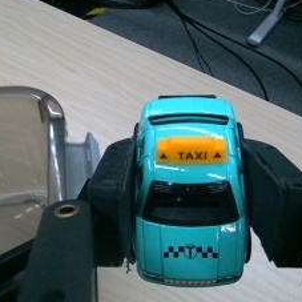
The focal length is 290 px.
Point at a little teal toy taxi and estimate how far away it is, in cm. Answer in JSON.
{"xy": [188, 202], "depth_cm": 8.4}
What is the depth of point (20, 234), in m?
0.274
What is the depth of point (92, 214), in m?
0.072
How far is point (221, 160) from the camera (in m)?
0.086
